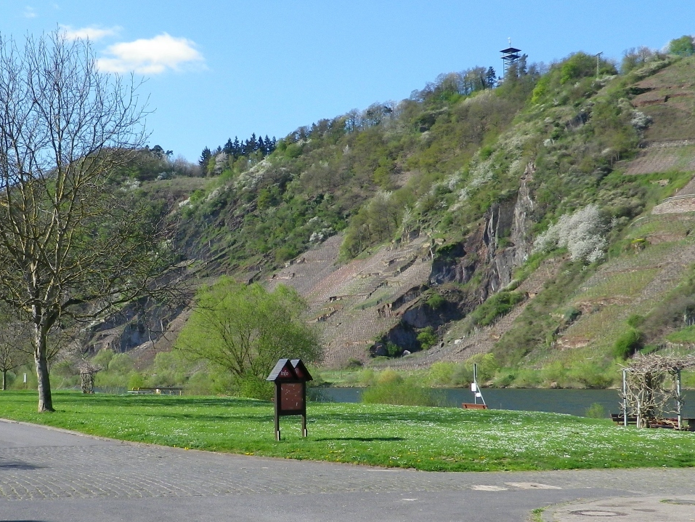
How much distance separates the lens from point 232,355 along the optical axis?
5103cm

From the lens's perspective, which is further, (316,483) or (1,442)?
(1,442)

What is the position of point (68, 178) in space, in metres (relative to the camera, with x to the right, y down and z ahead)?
(-10.30, -3.04, 30.88)

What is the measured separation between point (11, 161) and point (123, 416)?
1014cm

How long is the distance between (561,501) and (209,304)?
130 ft

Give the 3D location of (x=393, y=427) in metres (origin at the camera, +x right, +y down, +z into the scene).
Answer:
(1.24, 4.44, 22.39)

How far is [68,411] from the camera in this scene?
2848cm

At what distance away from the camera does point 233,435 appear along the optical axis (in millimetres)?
19506

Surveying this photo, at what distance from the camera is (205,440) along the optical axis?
18.4 m

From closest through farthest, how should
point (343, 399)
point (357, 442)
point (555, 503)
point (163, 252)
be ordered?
point (555, 503) → point (357, 442) → point (163, 252) → point (343, 399)

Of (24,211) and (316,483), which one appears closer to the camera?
(316,483)

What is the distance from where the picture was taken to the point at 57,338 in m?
53.5

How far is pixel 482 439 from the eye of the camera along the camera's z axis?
63.3 feet

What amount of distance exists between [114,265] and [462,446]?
17.6m

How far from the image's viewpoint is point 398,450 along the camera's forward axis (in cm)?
1675

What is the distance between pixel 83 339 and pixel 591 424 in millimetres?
49264

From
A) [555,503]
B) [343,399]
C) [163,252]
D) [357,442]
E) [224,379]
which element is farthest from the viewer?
[343,399]

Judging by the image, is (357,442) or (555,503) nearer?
(555,503)

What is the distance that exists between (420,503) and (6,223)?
77.7 feet

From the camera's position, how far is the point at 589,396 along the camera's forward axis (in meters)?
67.2

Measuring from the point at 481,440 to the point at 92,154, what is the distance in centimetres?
1874

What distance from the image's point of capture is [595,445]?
18.8 meters

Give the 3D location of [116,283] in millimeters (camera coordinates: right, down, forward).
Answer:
(-8815, 846, 31945)
